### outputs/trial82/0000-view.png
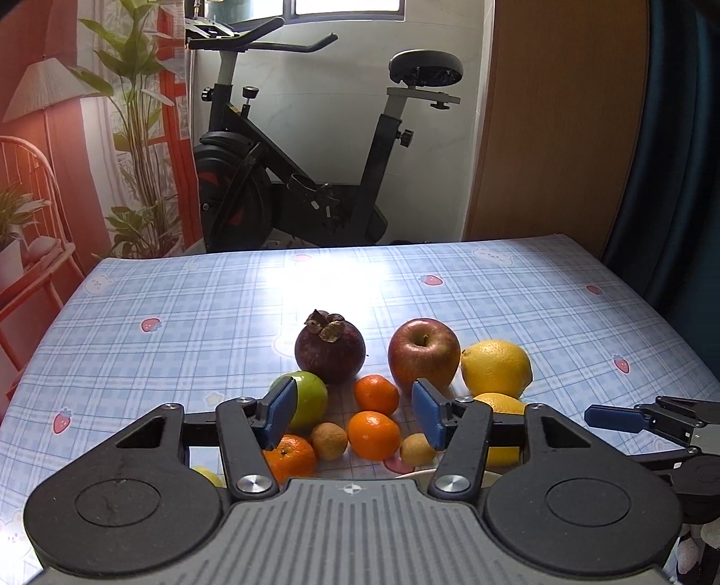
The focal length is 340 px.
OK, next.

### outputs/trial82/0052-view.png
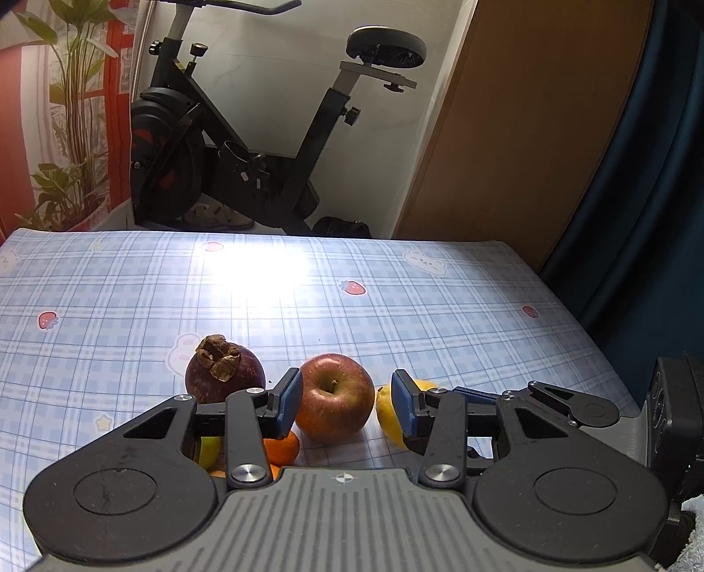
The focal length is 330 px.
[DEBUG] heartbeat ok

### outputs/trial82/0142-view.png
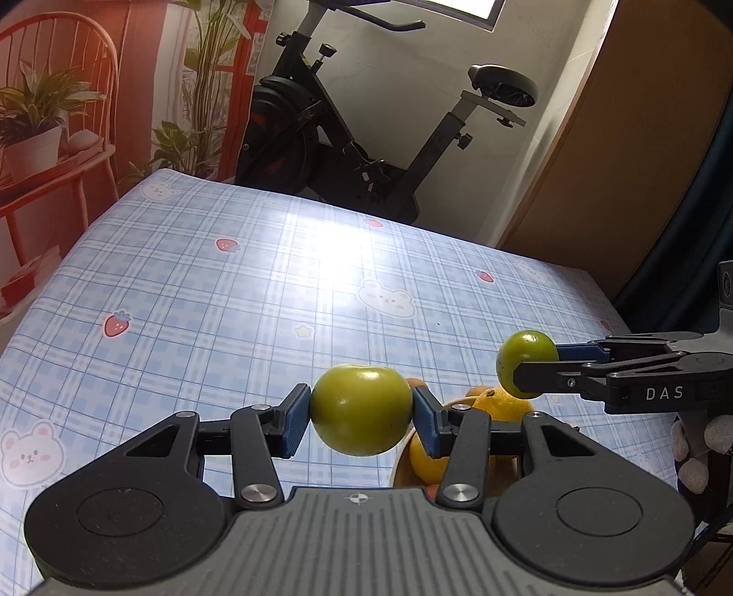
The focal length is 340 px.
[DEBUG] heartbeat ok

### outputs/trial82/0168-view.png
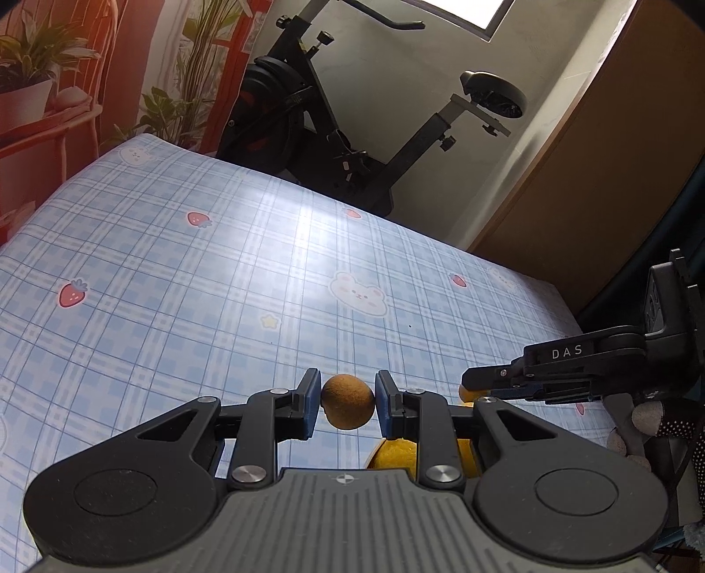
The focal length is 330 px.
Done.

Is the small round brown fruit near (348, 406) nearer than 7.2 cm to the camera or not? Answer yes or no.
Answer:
No
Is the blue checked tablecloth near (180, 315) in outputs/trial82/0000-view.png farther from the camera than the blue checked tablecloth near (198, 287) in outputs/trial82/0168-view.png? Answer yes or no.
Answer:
Yes
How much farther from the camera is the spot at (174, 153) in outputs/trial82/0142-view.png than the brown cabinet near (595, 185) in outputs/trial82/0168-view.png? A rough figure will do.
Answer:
22 cm
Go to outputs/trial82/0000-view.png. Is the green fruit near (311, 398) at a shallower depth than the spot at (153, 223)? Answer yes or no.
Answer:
Yes
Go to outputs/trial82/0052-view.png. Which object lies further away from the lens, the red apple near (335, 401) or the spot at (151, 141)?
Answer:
The spot at (151, 141)
